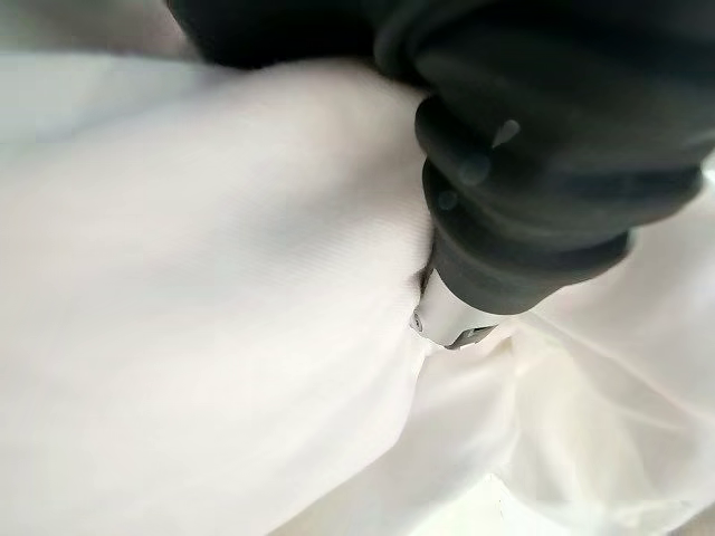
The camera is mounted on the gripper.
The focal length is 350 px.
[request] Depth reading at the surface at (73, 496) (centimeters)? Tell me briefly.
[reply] That's 10.4 cm.
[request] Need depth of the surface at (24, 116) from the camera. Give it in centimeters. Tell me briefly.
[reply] The camera is 7.3 cm from the surface at (24, 116).
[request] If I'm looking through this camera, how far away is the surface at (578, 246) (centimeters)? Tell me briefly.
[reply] Around 7.6 cm.
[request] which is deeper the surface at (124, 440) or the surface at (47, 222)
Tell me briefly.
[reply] The farther one is the surface at (124, 440).
